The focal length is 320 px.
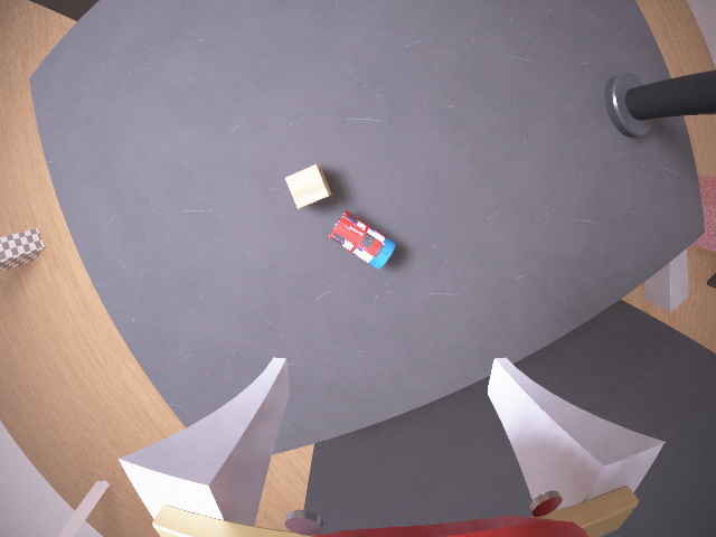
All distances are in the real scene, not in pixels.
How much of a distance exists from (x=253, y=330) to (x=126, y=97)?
347mm

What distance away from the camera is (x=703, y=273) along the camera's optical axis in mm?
1246

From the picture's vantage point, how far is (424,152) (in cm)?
32.4

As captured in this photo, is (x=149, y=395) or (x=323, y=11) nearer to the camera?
(x=323, y=11)

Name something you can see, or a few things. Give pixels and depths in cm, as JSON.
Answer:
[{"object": "cube", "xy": [308, 186], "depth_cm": 30.1}, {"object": "battery", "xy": [363, 239], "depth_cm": 31.4}]

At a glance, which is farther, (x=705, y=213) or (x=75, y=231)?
(x=705, y=213)

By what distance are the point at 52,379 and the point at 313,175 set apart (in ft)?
8.417

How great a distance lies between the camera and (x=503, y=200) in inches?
13.19

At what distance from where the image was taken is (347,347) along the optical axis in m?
0.380

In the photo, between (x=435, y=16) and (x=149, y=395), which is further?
(x=149, y=395)

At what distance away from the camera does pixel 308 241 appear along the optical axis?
34.8cm

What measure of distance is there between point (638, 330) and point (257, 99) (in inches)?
35.57

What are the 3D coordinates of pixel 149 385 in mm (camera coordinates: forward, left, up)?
(1417, 1122, -628)

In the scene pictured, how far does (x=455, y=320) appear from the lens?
37.1cm

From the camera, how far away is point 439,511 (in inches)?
18.41

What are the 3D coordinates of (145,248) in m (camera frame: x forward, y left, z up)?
(0.350, 0.269, 0.025)

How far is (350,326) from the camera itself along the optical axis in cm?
37.3

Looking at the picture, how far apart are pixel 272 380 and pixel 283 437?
1.344 ft
